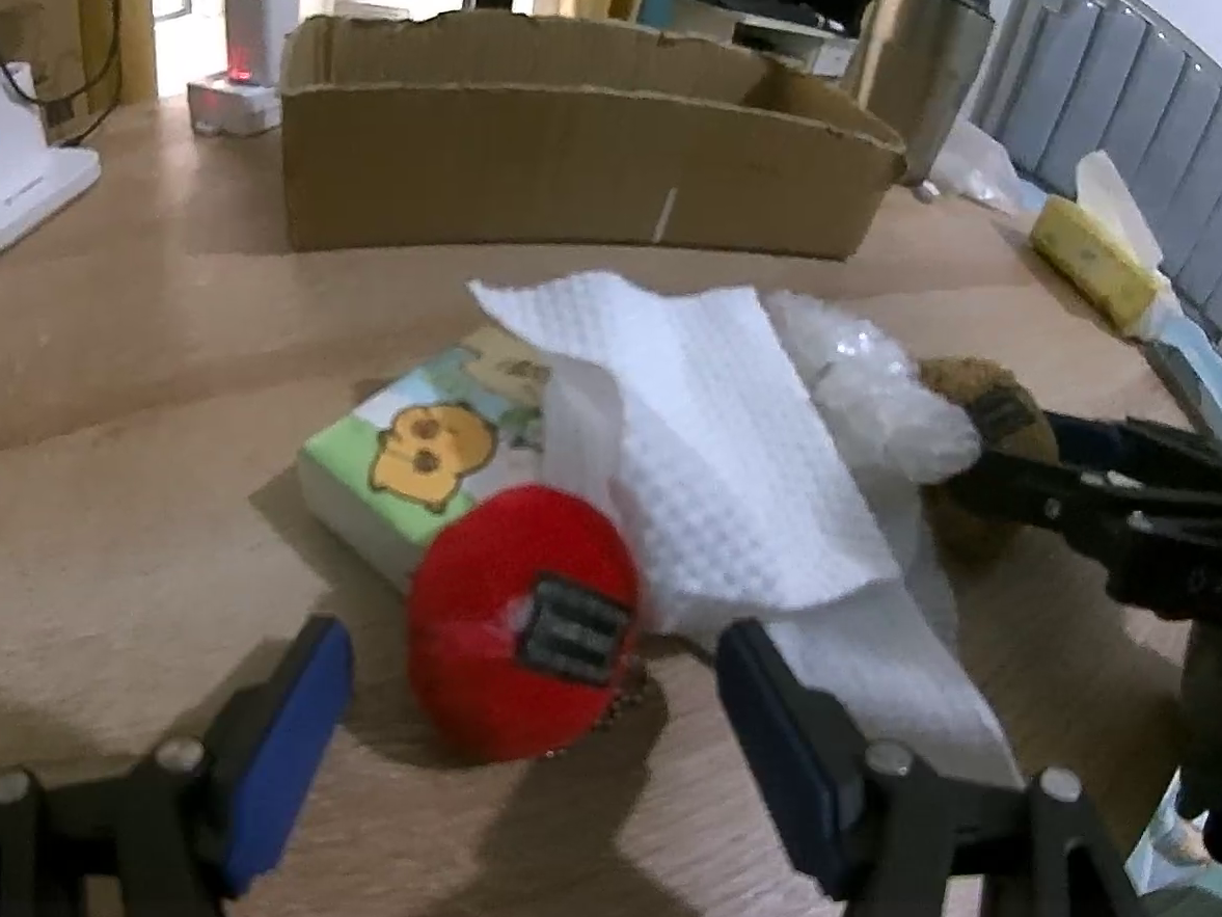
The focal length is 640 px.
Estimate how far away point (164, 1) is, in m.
1.49
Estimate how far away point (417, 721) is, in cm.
12.1
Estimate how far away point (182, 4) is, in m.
1.55
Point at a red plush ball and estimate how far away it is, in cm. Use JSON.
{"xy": [523, 591], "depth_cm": 10.1}
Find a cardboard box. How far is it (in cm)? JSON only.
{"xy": [460, 127], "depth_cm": 18.8}
